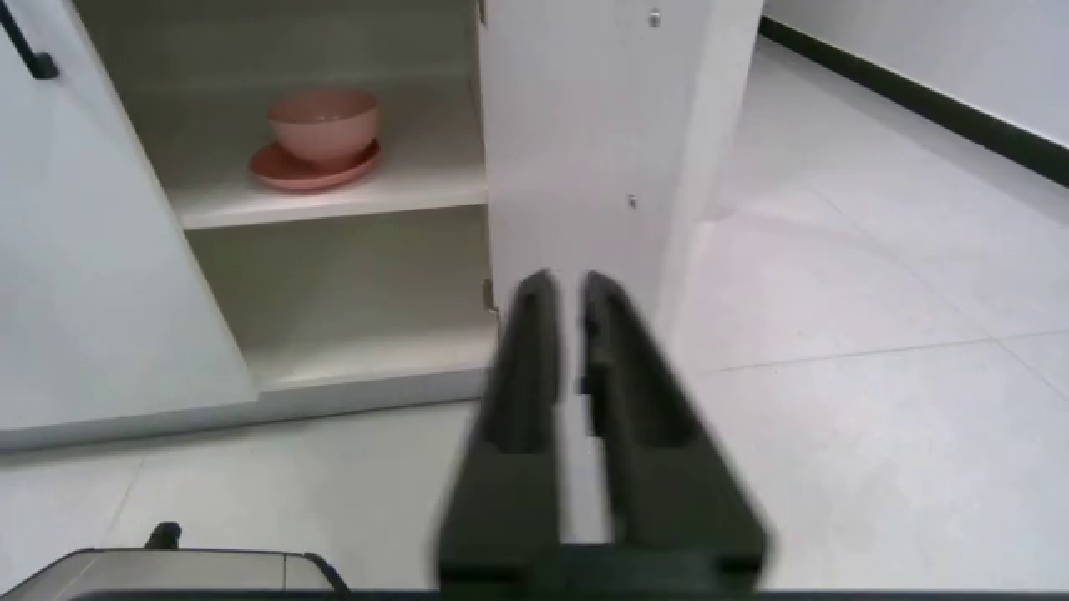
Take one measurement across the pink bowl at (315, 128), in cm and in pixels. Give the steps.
Physical span ~ 12.2 cm
Endpoints: (273, 128), (376, 128)
Span in the image = 376 - 273 = 103 px
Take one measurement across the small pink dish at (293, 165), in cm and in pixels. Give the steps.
Physical span ~ 16.1 cm
Endpoints: (249, 166), (376, 164)
Span in the image = sqrt((376 - 249)**2 + (166 - 164)**2) = 127 px
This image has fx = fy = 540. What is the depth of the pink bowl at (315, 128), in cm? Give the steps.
Distance from the camera = focal length * physical span / span in the image = 540 * 12.2 / 103 = 64.0 cm
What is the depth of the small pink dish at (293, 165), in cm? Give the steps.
Distance from the camera = focal length * physical span / span in the image = 540 * 16.1 / 127 = 68.5 cm
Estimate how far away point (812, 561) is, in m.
0.703
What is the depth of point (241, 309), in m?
0.907
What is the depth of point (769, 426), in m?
0.856
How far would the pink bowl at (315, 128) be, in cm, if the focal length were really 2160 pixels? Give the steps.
Distance from the camera = focal length * physical span / span in the image = 2160 * 12.2 / 103 = 255.8 cm
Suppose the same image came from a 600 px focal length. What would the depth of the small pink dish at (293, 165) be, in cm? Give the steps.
Distance from the camera = focal length * physical span / span in the image = 600 * 16.1 / 127 = 76.1 cm
